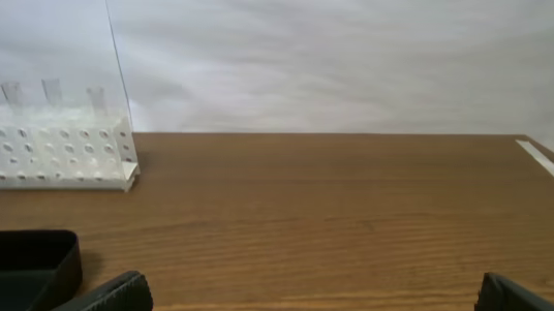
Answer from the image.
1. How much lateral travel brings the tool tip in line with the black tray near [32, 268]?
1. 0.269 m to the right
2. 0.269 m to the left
2. 0.269 m to the left
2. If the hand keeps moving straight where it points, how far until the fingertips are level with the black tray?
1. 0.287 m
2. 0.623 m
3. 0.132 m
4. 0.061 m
3. 0.132 m
